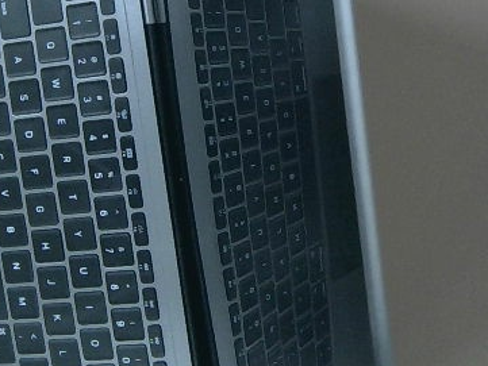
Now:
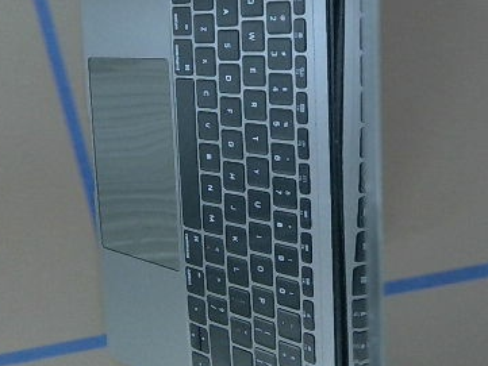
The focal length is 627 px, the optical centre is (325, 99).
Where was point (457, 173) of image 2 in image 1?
out of view
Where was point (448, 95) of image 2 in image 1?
out of view
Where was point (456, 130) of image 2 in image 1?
out of view
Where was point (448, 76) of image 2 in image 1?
out of view
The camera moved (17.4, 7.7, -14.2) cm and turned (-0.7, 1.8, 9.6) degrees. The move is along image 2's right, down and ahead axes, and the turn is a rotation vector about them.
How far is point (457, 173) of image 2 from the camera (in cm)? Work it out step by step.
Same point in image 1: out of view, so can't triangulate
Depth ≈ 42.5 cm
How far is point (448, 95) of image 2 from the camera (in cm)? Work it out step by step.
Same point in image 1: out of view, so can't triangulate
Depth ≈ 42.0 cm
